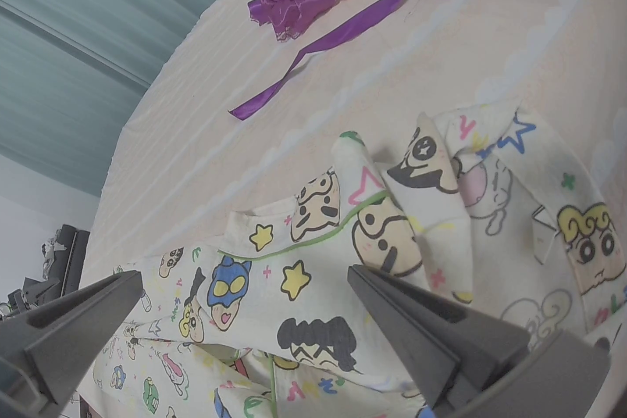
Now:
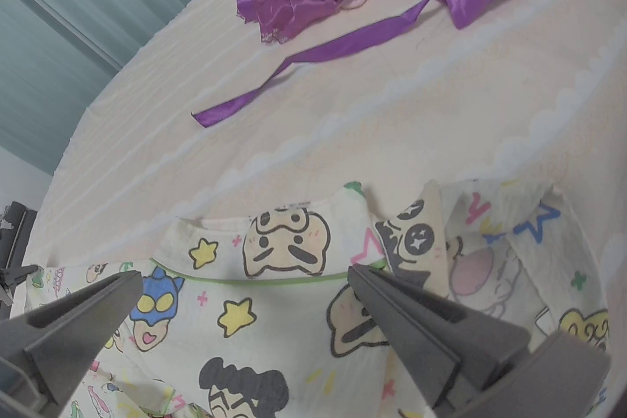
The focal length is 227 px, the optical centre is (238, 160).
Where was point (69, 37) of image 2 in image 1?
[95, 65]
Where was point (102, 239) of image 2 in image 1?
[163, 231]
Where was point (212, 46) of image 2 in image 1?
[234, 51]
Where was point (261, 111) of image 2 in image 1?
[286, 97]
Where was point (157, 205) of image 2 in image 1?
[211, 190]
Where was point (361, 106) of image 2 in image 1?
[365, 78]
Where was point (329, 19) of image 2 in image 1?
[331, 10]
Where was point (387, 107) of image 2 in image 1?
[385, 75]
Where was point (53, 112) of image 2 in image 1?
[91, 136]
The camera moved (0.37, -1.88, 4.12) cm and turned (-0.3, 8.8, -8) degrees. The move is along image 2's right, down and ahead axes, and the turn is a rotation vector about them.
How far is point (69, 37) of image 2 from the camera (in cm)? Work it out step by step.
Match in image 1: (95, 65)
Lens distortion: too large to triangulate
Depth ≈ 117.5 cm
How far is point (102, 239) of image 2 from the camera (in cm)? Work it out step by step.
Match in image 1: (163, 231)
Lens distortion: too large to triangulate
Depth ≈ 26.8 cm
